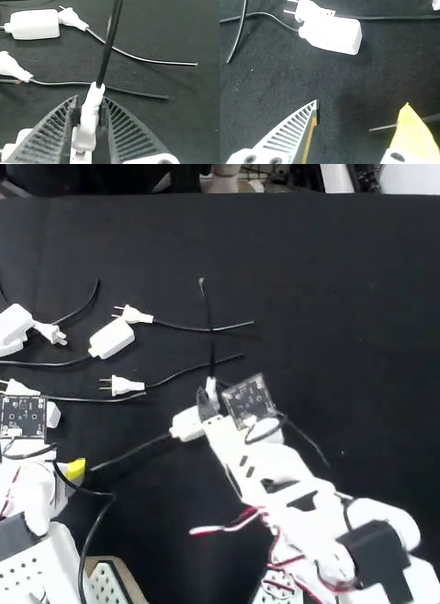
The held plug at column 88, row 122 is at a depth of 12.4 cm.
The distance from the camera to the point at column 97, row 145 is 14.4 cm.
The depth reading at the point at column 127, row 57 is 20.4 cm.
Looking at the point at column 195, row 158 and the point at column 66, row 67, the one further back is the point at column 66, row 67.
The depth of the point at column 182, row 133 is 16.1 cm.
